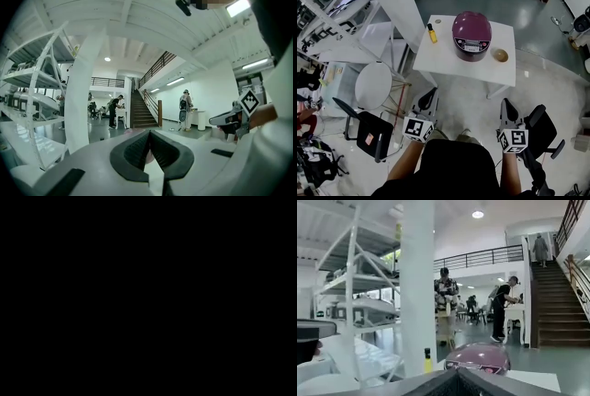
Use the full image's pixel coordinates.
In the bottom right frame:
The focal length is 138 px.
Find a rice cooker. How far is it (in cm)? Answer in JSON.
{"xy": [477, 357], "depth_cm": 52.3}
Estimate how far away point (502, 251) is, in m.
6.484
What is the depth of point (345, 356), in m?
1.235
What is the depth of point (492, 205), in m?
6.445
